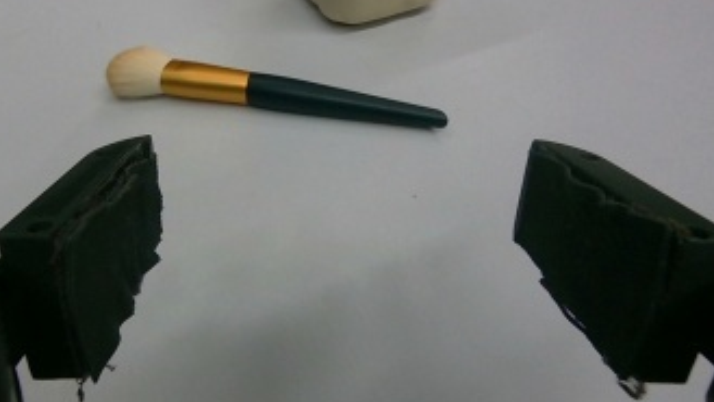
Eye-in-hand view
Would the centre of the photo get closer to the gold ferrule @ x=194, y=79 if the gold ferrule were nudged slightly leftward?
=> no
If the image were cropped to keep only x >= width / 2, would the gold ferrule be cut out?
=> yes
